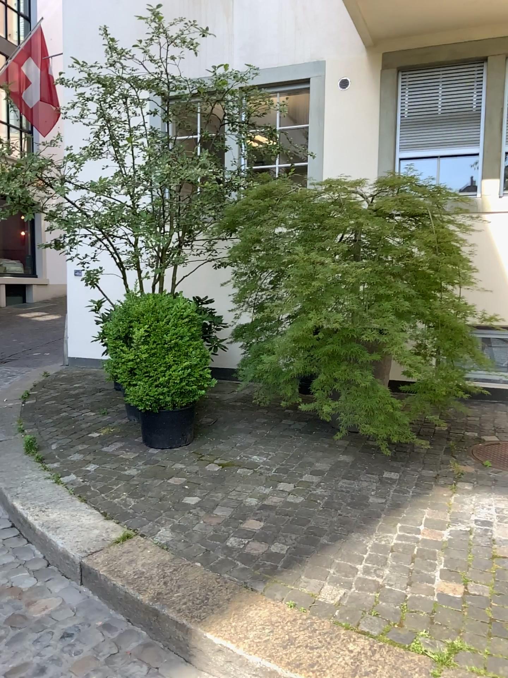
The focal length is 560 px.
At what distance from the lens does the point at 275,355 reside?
3906mm

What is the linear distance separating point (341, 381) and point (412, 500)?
38.2 inches

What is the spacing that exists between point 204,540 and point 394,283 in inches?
76.5

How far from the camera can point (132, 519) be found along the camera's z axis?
112 inches

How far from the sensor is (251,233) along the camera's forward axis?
3.79m

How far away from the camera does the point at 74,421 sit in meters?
4.50

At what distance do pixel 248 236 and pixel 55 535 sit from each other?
2.16 m

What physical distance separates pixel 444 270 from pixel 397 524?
169cm

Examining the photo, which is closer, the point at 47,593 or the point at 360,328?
the point at 47,593

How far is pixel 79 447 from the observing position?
12.8 feet

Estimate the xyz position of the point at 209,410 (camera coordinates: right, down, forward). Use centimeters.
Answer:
(-39, 62, 477)

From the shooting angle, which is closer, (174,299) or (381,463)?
(381,463)

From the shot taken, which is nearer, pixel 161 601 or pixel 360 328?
pixel 161 601

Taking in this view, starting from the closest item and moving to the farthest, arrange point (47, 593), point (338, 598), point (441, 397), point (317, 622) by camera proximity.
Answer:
point (317, 622), point (338, 598), point (47, 593), point (441, 397)

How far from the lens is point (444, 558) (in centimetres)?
243

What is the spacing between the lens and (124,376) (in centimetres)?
380

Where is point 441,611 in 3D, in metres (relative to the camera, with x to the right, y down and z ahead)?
(0.69, 1.02, 2.10)

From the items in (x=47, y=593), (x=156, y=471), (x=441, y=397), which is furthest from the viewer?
(x=441, y=397)

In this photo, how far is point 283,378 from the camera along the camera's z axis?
402cm

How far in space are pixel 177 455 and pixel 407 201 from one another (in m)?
2.24

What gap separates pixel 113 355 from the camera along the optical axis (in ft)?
12.5

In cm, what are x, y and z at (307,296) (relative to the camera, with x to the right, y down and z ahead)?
(33, -25, 356)

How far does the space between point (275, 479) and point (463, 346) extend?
60.2 inches
